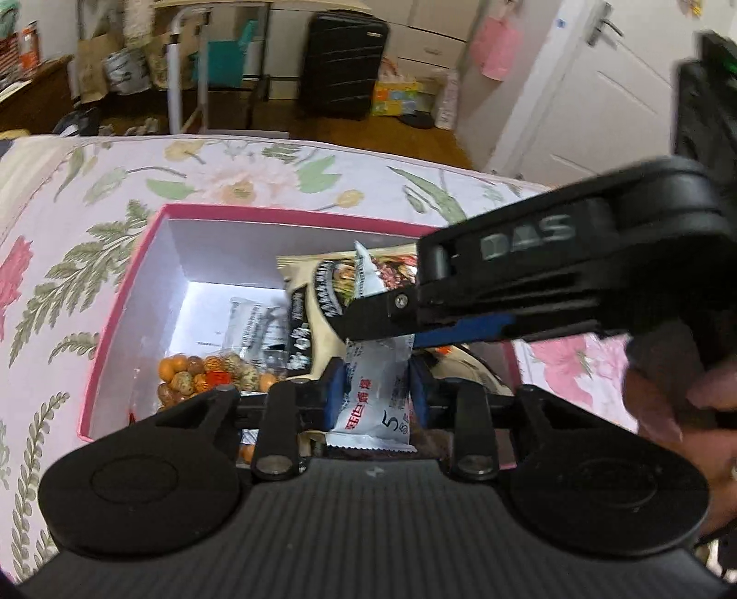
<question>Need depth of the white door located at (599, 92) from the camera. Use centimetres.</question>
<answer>107.9</answer>
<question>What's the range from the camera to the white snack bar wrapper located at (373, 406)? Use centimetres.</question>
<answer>14.1</answer>
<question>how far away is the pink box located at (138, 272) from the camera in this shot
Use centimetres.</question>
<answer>22.0</answer>
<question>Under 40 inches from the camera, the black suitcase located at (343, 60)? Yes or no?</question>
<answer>no</answer>
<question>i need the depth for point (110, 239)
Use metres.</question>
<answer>0.337</answer>
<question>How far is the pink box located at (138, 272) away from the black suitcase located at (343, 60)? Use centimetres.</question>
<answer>145.7</answer>
